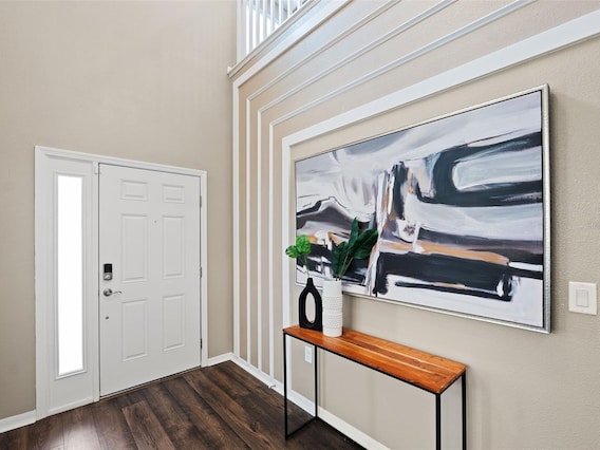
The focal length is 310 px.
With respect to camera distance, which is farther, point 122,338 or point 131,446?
point 122,338

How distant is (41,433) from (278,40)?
3.46 m

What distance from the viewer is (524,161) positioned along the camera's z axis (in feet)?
4.31

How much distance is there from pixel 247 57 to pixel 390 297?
2.59 m

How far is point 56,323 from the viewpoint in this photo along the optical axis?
7.39ft

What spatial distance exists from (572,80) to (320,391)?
7.33 feet

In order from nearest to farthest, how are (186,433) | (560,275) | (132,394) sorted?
(560,275), (186,433), (132,394)

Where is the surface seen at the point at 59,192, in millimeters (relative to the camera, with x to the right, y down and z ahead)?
(-1850, -247, 2275)

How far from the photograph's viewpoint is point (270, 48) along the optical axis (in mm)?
2731

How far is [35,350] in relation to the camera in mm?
2148

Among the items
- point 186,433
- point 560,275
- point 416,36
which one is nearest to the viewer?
point 560,275

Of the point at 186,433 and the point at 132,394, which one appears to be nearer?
the point at 186,433

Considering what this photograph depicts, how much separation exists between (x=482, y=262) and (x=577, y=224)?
0.36 meters

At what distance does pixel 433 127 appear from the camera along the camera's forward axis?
5.29ft

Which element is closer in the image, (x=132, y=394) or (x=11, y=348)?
(x=11, y=348)

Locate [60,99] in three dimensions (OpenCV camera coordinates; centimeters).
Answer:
(-185, -97, 229)

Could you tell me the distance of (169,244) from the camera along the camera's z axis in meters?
2.82

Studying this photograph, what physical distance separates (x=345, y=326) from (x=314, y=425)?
0.76 m

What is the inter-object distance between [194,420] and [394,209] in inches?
79.7

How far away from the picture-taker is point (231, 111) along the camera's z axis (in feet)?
10.7

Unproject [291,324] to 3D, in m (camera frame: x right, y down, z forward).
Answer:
(-0.08, 0.80, 2.47)

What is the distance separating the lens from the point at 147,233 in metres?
2.69

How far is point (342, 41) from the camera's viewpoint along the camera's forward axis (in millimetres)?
2104
